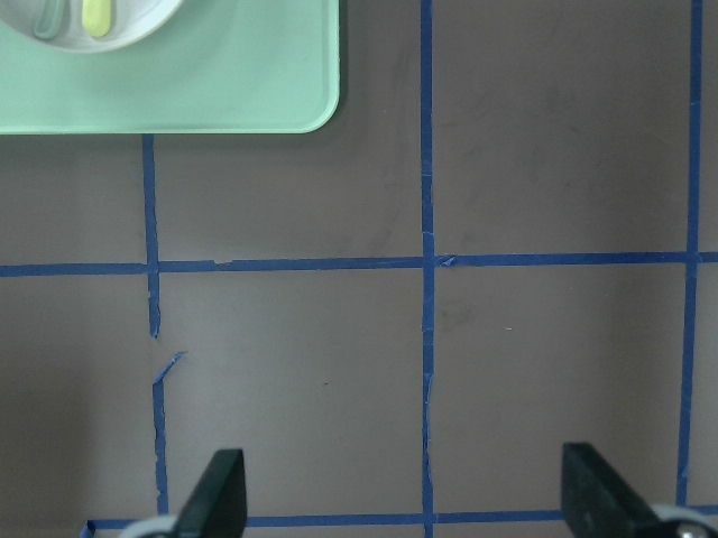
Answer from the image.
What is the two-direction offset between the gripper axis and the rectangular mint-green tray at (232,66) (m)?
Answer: 0.124 m left; 0.201 m up
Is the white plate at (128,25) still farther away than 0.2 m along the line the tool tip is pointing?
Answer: yes
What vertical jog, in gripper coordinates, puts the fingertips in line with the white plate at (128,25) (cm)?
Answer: 23.5 cm up
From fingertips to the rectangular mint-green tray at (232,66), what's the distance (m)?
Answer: approximately 0.384 m
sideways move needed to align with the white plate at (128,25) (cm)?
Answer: 21.1 cm left
